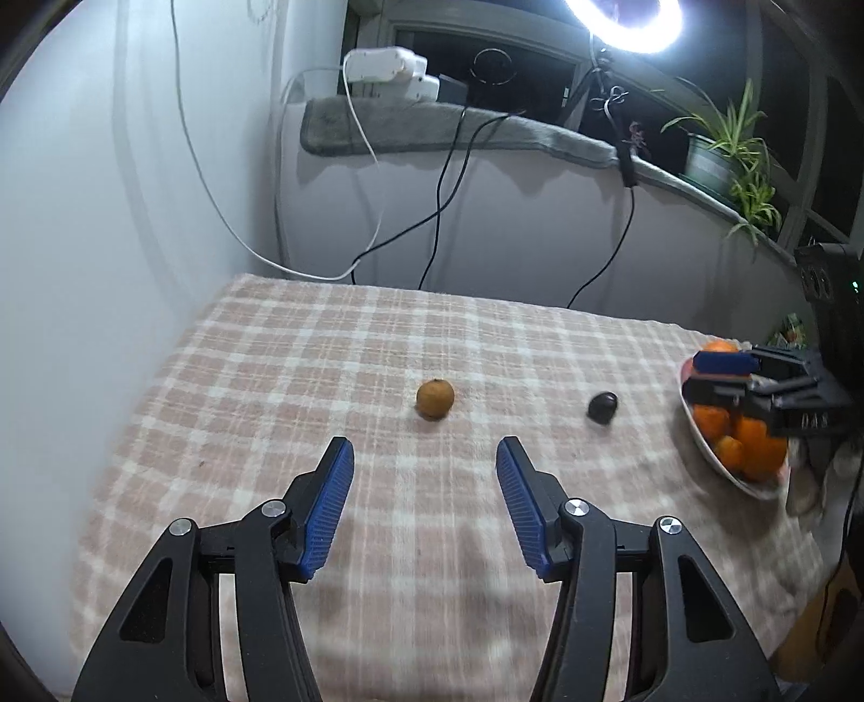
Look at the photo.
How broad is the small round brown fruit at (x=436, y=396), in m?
Maybe 0.025 meters.

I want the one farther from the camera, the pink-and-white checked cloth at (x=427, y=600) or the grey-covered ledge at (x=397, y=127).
That's the grey-covered ledge.

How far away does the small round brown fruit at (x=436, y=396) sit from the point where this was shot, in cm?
Depth: 21.6 centimeters.

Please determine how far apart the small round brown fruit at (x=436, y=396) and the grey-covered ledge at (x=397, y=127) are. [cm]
They're about 34.3 centimeters apart.

